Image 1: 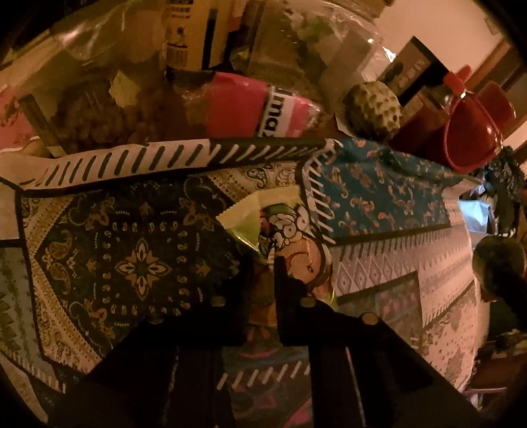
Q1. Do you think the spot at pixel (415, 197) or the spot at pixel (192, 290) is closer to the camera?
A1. The spot at pixel (192, 290)

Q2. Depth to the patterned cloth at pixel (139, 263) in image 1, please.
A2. About 4.4 inches

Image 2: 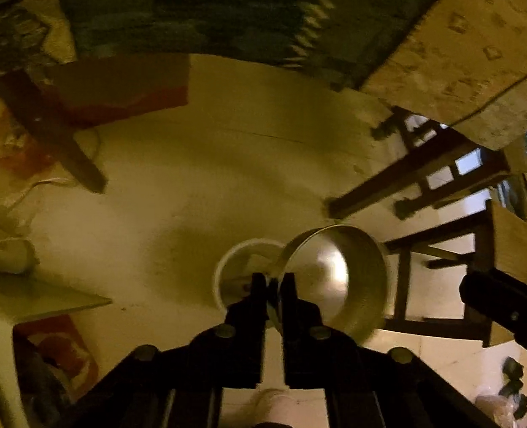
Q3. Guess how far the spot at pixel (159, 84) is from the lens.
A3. About 23.7 inches

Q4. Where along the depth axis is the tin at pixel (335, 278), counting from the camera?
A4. About 6.6 inches

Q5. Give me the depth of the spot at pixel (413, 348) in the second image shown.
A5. About 27.5 inches

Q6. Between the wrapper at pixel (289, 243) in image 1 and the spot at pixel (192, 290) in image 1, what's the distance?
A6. About 2.7 inches

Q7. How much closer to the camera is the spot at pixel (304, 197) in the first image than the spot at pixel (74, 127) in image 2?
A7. 17.5 inches

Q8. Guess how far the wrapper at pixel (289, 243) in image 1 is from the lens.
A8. About 4.8 inches

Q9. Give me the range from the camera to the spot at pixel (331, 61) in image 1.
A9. About 6.4 inches

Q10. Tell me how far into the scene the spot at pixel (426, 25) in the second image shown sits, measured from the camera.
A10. About 4.7 inches

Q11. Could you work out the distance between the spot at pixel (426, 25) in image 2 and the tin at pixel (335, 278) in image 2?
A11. About 7.7 inches

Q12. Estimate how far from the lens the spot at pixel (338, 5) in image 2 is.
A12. About 4.9 inches

